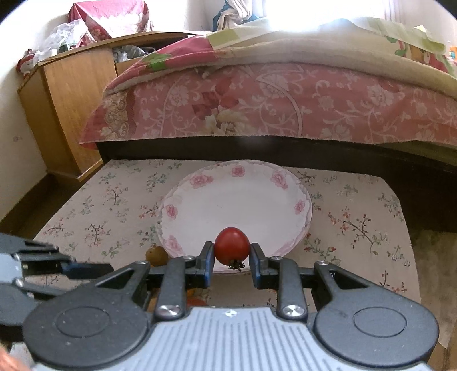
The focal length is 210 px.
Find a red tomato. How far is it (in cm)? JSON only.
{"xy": [232, 242], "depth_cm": 13.8}
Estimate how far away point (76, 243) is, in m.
0.267
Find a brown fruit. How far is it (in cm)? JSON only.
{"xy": [156, 255], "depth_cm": 21.9}
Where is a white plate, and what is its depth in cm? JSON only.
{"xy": [257, 197], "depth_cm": 28.3}
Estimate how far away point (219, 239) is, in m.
0.143
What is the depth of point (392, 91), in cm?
21.6
